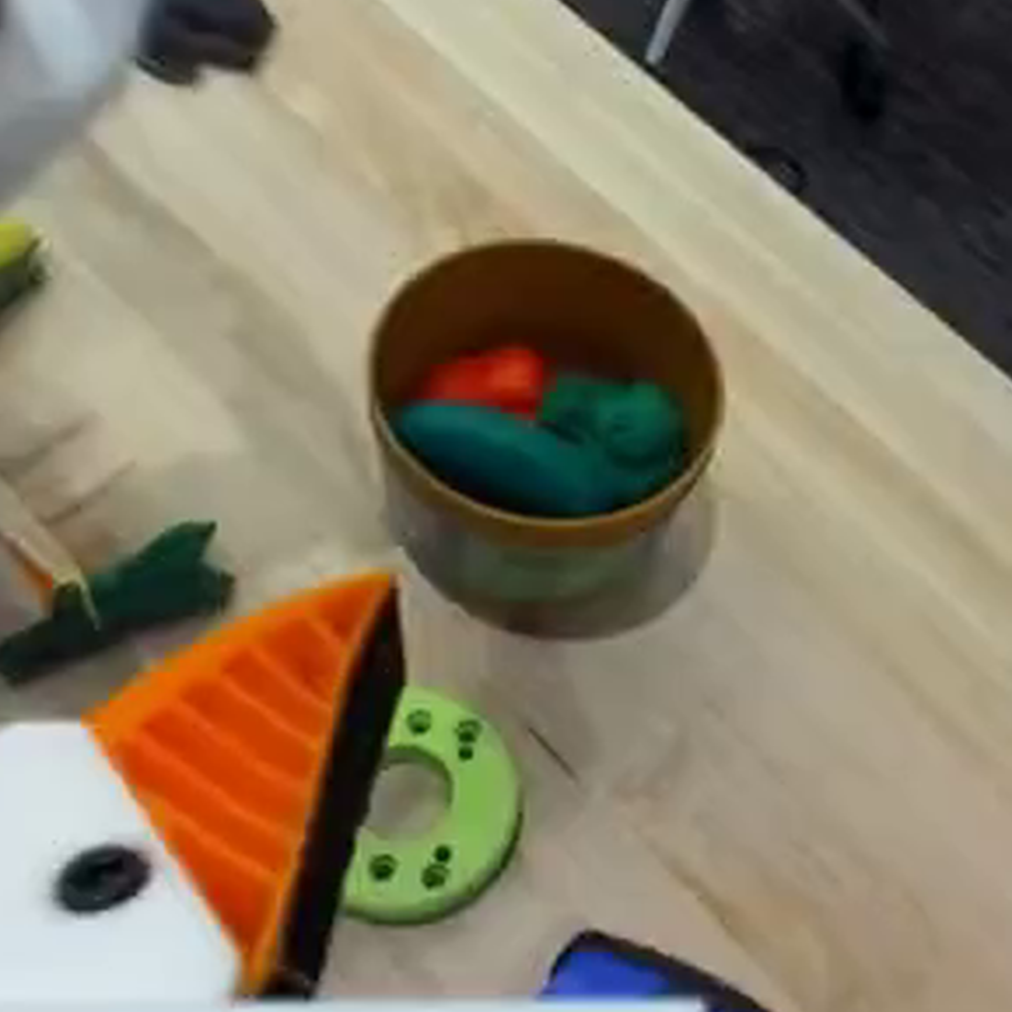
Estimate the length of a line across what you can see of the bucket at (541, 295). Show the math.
Actual span ≈ 14.9 cm
Edge pixels: (544, 243), (544, 600)
Span in the image = 600 - 243 = 357 px
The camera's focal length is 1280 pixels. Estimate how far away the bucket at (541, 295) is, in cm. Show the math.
Depth = focal length × actual span / span in the image = 1280 × 14.9 / 357 = 53.4 cm
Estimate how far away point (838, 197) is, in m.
1.965
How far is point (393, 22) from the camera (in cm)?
73.1
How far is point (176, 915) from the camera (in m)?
0.112
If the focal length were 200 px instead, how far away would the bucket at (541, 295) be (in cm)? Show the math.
Depth = focal length × actual span / span in the image = 200 × 14.9 / 357 = 8.3 cm
